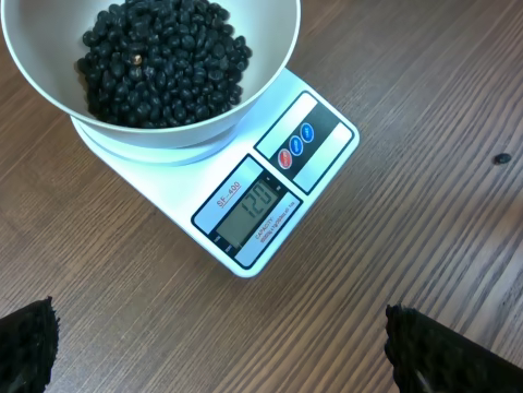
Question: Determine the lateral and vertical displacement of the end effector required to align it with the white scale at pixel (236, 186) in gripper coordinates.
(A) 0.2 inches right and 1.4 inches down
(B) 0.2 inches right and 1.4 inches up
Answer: (A)

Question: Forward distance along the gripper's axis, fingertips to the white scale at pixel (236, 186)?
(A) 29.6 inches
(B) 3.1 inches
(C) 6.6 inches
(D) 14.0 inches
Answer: (C)

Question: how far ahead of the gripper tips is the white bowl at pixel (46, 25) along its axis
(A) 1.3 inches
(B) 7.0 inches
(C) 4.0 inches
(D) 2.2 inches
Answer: (B)

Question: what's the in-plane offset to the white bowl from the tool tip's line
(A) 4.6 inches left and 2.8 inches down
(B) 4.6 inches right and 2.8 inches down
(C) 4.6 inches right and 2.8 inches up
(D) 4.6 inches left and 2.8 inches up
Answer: (D)

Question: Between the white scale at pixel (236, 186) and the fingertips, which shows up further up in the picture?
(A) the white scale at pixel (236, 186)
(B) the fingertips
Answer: (A)

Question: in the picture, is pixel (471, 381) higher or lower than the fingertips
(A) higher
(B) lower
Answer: (B)

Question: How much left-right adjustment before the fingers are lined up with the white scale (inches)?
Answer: 0.2 inches right

